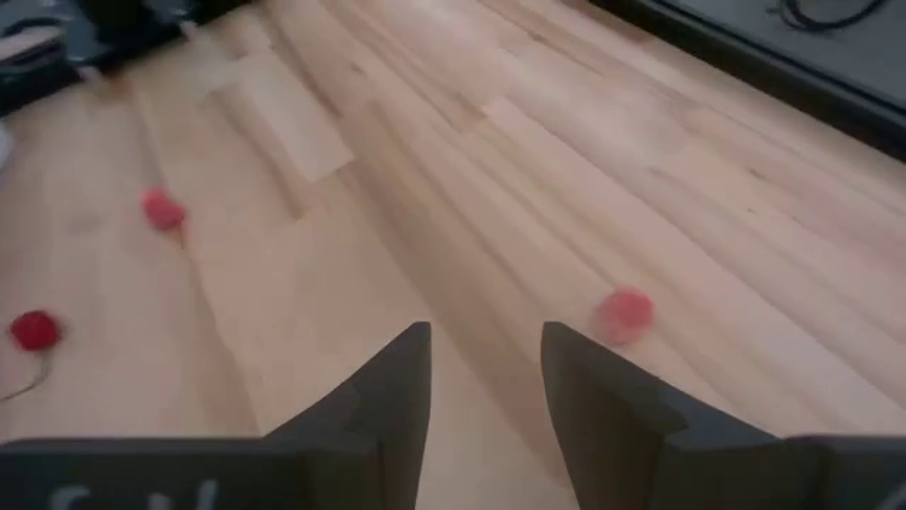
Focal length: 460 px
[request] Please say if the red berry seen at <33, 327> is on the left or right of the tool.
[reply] left
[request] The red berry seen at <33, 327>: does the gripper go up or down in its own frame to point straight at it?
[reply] down
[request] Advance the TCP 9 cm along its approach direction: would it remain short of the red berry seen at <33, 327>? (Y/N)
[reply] Y
